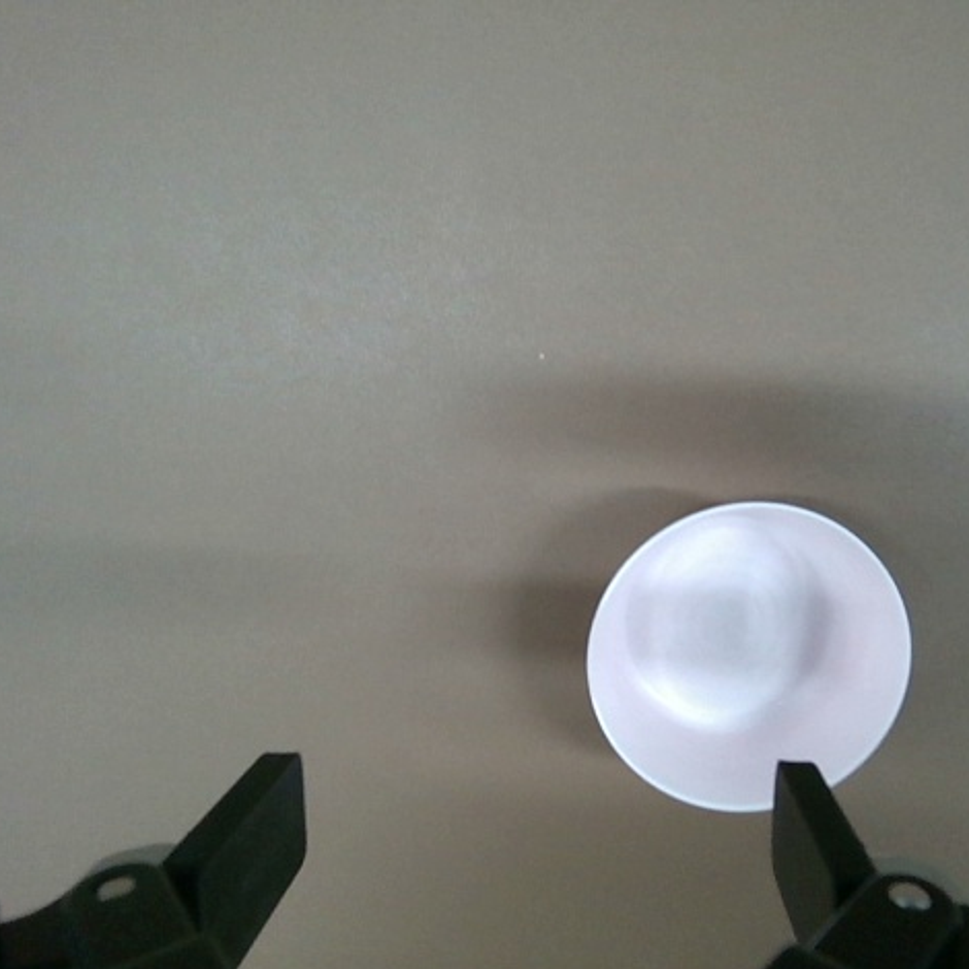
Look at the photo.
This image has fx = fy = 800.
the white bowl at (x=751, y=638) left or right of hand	right
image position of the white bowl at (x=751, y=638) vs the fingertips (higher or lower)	higher
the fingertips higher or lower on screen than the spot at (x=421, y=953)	higher
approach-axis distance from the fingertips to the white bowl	17.4 cm
